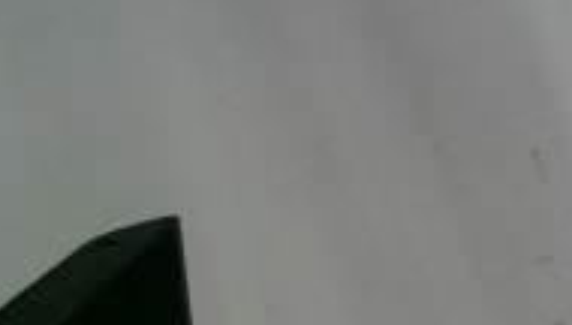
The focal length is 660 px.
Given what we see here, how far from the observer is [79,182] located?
28.0cm

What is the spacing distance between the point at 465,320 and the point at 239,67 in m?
0.139

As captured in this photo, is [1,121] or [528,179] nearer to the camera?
[528,179]

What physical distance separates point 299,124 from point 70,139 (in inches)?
3.57

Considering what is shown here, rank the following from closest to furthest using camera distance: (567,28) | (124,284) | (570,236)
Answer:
1. (124,284)
2. (570,236)
3. (567,28)

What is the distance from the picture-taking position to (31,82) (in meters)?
0.292

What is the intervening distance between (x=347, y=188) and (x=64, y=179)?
0.111m

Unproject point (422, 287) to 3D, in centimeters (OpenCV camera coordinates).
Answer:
(5.5, 5.0, 25.4)

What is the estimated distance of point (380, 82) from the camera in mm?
276

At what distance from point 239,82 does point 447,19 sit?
92 mm

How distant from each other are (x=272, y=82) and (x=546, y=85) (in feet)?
0.381

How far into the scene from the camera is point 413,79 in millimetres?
275

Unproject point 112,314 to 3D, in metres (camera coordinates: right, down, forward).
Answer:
(-0.020, 0.018, 0.081)

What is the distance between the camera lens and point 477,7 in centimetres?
27.9

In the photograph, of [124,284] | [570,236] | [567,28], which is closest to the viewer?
[124,284]

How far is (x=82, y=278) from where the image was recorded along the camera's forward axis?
0.268 ft

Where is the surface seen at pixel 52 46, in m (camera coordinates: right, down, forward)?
(-0.092, -0.046, 0.294)

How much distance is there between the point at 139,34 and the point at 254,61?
0.048m

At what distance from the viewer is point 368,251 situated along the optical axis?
260mm

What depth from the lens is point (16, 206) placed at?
280 mm

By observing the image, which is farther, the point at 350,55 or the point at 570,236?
the point at 350,55

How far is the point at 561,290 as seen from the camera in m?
0.247

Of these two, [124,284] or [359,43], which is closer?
[124,284]
